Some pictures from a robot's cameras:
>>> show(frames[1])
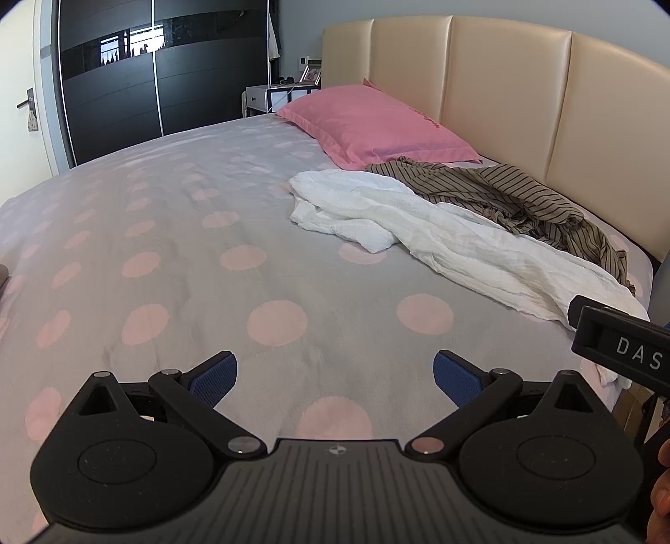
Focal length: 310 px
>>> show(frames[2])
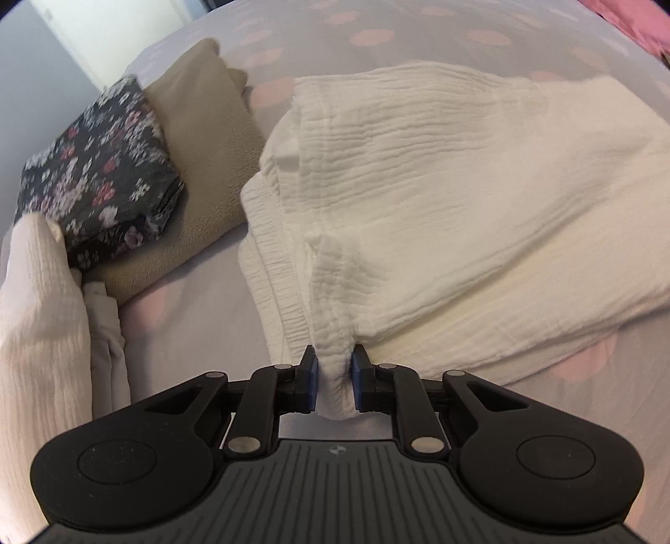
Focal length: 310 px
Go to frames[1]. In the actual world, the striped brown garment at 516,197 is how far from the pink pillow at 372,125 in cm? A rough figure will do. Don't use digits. fifty-four centimetres
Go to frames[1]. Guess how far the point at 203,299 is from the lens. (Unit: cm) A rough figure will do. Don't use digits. forty centimetres
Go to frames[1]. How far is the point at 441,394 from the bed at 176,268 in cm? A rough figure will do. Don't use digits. forty-two centimetres
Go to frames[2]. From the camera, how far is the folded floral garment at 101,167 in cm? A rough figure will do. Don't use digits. twenty-two centimetres
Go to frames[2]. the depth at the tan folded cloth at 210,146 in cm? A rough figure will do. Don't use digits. twenty-three centimetres
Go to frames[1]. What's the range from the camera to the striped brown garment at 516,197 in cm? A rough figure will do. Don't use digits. fifty-one centimetres
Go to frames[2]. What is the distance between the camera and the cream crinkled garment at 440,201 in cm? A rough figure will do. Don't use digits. seventeen centimetres
